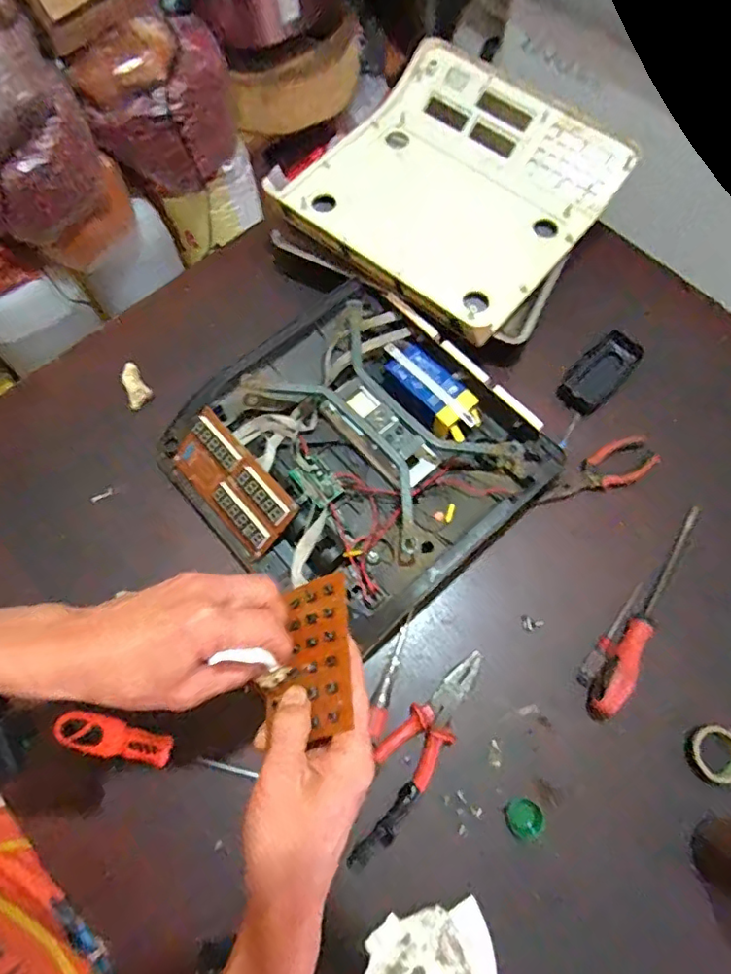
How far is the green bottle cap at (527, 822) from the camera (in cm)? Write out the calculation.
Edges: (524, 798), (524, 840)
True span across the view ~ 3.8 cm
Span in the image = 840 - 798 = 42 px
Focal length ~ 560 px
Depth = focal length * true span / span in the image = 560 * 3.8 / 42 = 50.7 cm
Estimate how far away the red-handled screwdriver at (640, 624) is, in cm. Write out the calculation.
Edges: (687, 514), (612, 718)
True span across the view ~ 21.9 cm
Span in the image = sqrt((687 - 612)**2 + (718 - 514)**2) = 217 px
Depth = focal length * true span / span in the image = 560 * 21.9 / 217 = 56.5 cm
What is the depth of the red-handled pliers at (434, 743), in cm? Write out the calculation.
Edges: (475, 652), (348, 866)
True span across the view ~ 22.9 cm
Span in the image = sqrt((475 - 348)**2 + (866 - 652)**2) = 249 px
Depth = focal length * true span / span in the image = 560 * 22.9 / 249 = 51.5 cm
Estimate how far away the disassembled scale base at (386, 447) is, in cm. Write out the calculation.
Edges: (239, 563), (464, 354)
True span across the view ~ 32.9 cm
Span in the image = sqrt((464 - 239)**2 + (563 - 354)**2) = 307 px
Depth = focal length * true span / span in the image = 560 * 32.9 / 307 = 60.0 cm
